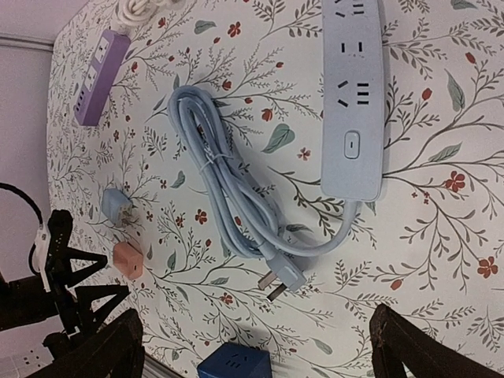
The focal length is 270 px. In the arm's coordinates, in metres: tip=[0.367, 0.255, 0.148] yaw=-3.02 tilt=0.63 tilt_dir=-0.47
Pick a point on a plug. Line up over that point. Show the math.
Plug: at (284, 271)
Spot straight below the gripper: (335, 244)
Error right in the picture ~ -0.037 m
Error up in the picture ~ -0.025 m
Picture right, in the arm's axes = (cos(yaw), sin(yaw)) = (cos(-3.02), sin(-3.02)) = (-0.993, -0.121)
Picture up, in the arm's axes = (-sin(yaw), cos(yaw)) = (0.121, -0.993)
Move = error right * picture right + error up * picture up = -0.037 * (-0.993, -0.121) + (-0.025) * (0.121, -0.993) = (0.034, 0.029) m
New position = tip + move = (0.367, 0.255) + (0.034, 0.029) = (0.401, 0.284) m
Distance to move = sqrt(0.034**2 + 0.029**2) = 0.045 m
Lined up before the move (within 0.02 m)? 0.045 >= 0.02, so no
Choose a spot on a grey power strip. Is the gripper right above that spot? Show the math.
Grey power strip: at (354, 76)
Spot straight below the gripper: (335, 244)
Error right in the picture ~ 0.017 m
Error up in the picture ~ 0.120 m
Picture right, in the arm's axes = (cos(yaw), sin(yaw)) = (cos(-3.02), sin(-3.02)) = (-0.993, -0.121)
Picture up, in the arm's axes = (-sin(yaw), cos(yaw)) = (0.121, -0.993)
Move = error right * picture right + error up * picture up = 0.017 * (-0.993, -0.121) + 0.120 * (0.121, -0.993) = (-0.002, -0.121) m
New position = tip + move = (0.367, 0.255) + (-0.002, -0.121) = (0.365, 0.134) m
Distance to move = sqrt((-0.002)**2 + (-0.121)**2) = 0.121 m
Lined up (within 0.02 m)? 0.121 >= 0.02, so no
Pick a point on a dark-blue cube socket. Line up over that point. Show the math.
Dark-blue cube socket: at (233, 361)
Spot straight below the gripper: (335, 244)
Error right in the picture ~ -0.095 m
Error up in the picture ~ -0.148 m
Picture right, in the arm's axes = (cos(yaw), sin(yaw)) = (cos(-3.02), sin(-3.02)) = (-0.993, -0.121)
Picture up, in the arm's axes = (-sin(yaw), cos(yaw)) = (0.121, -0.993)
Move = error right * picture right + error up * picture up = -0.095 * (-0.993, -0.121) + (-0.148) * (0.121, -0.993) = (0.076, 0.158) m
New position = tip + move = (0.367, 0.255) + (0.076, 0.158) = (0.443, 0.413) m
Distance to move = sqrt(0.076**2 + 0.158**2) = 0.175 m
Lined up before the move (within 0.02 m)? 0.175 >= 0.02, so no
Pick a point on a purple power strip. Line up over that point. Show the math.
Purple power strip: at (113, 46)
Spot straight below the gripper: (335, 244)
Error right in the picture ~ -0.295 m
Error up in the picture ~ 0.237 m
Picture right, in the arm's axes = (cos(yaw), sin(yaw)) = (cos(-3.02), sin(-3.02)) = (-0.993, -0.121)
Picture up, in the arm's axes = (-sin(yaw), cos(yaw)) = (0.121, -0.993)
Move = error right * picture right + error up * picture up = -0.295 * (-0.993, -0.121) + 0.237 * (0.121, -0.993) = (0.322, -0.200) m
New position = tip + move = (0.367, 0.255) + (0.322, -0.200) = (0.689, 0.055) m
Distance to move = sqrt(0.322**2 + (-0.200)**2) = 0.379 m
Lined up before the move (within 0.02 m)? 0.379 >= 0.02, so no
